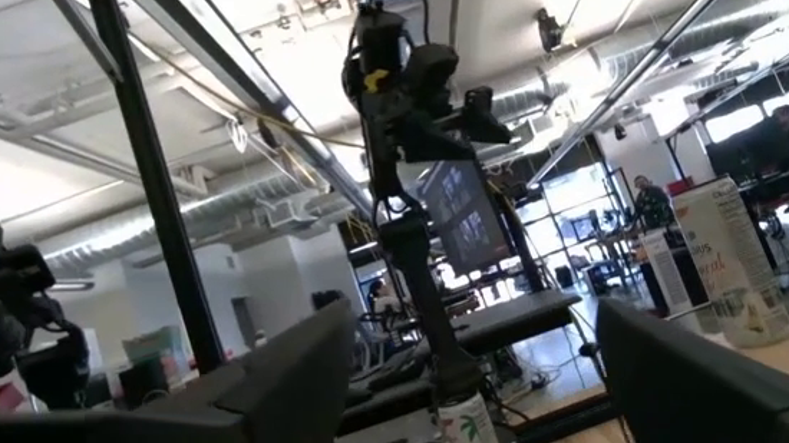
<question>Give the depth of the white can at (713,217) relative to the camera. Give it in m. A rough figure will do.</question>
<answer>Roughly 0.43 m</answer>
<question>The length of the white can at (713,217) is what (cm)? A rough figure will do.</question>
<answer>Roughly 16 cm</answer>
